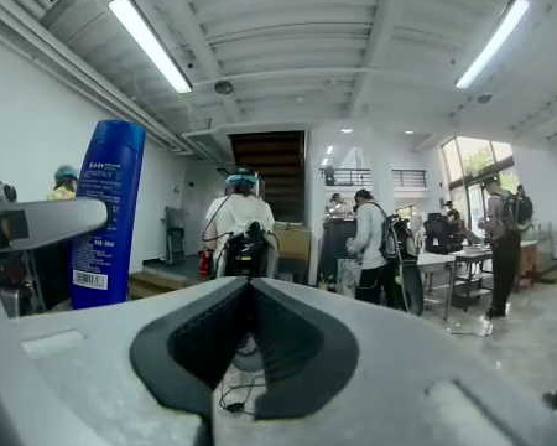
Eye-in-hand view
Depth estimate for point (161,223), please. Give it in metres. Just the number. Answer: 3.23
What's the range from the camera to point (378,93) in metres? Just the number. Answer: 2.01
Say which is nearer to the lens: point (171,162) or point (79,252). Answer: point (79,252)
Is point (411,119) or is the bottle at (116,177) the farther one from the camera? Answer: point (411,119)
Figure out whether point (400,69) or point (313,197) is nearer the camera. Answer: point (400,69)
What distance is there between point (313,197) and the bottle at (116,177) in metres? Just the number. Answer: 2.71
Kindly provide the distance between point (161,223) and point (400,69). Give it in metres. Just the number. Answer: 4.45
